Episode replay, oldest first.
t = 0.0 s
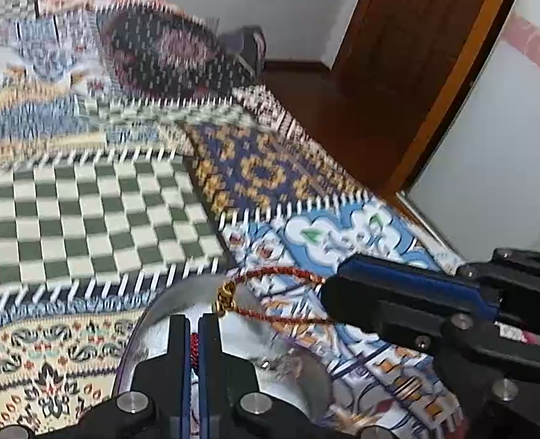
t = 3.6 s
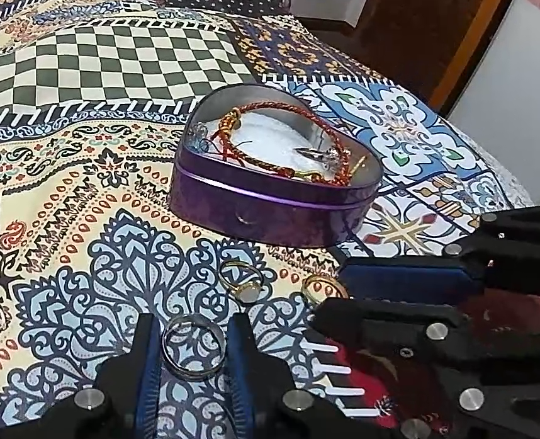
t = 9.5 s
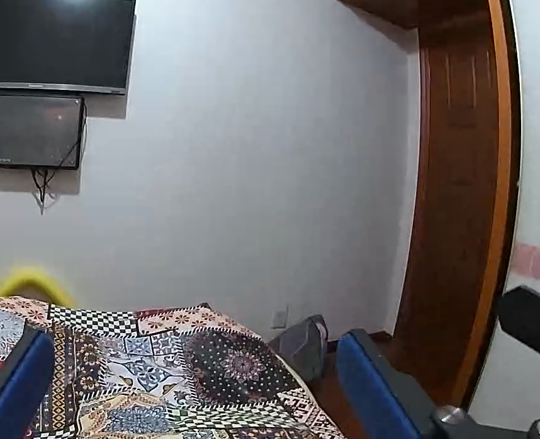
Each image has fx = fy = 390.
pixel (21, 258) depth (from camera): 132.9 cm.
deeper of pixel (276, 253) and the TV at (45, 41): Pixel (276, 253).
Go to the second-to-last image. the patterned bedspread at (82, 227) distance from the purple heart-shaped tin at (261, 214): 7.5 cm.
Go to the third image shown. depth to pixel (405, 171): 232.4 cm.
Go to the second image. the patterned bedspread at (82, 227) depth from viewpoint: 14.7 cm.
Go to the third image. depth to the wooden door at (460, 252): 193.5 cm.
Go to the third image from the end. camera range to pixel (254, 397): 7.9 cm.
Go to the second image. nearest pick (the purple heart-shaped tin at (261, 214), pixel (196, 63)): The purple heart-shaped tin at (261, 214).
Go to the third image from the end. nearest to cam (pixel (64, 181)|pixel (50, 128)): Pixel (64, 181).
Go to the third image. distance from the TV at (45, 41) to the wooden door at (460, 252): 221.3 cm.
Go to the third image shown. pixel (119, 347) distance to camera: 86.1 cm.
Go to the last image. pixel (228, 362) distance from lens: 88.1 cm.
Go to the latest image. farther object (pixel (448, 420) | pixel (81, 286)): Pixel (81, 286).
